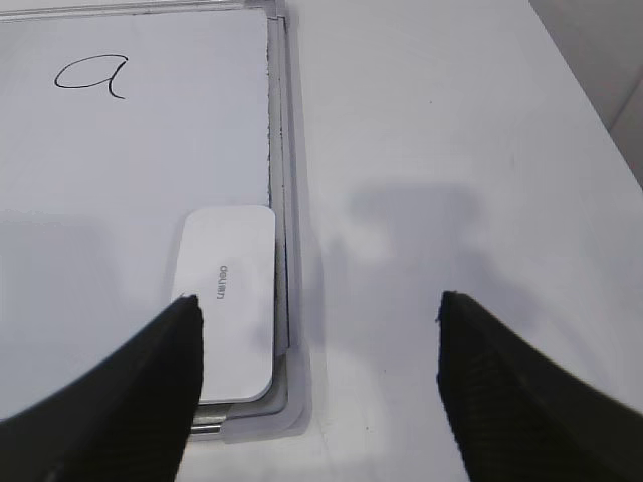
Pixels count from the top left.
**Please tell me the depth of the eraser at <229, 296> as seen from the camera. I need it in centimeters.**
29.3 centimeters

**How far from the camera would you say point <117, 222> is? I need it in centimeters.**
37.4 centimeters

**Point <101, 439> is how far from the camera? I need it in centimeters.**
6.7 centimeters

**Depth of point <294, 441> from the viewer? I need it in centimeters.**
28.8 centimeters

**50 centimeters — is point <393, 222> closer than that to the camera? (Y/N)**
Y

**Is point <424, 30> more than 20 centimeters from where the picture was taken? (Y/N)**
Y

